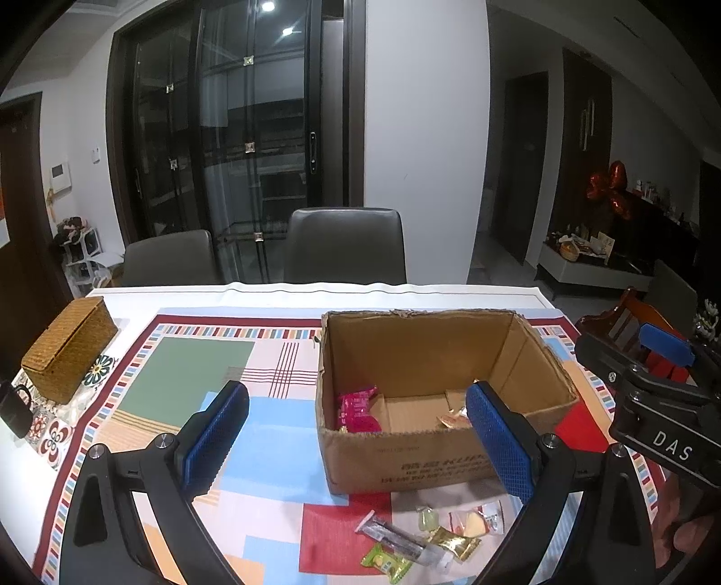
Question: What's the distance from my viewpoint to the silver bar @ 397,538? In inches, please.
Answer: It's about 7.9 inches away.

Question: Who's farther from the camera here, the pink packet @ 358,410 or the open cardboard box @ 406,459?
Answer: Farther: the pink packet

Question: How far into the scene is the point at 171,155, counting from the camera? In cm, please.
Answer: About 118.4 centimetres from the camera.

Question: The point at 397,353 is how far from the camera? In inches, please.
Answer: Close to 12.7 inches.

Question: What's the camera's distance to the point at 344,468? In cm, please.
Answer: 20.4 centimetres from the camera.

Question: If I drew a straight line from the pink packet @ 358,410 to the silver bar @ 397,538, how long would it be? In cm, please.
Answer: Somewhere around 15.9 centimetres.

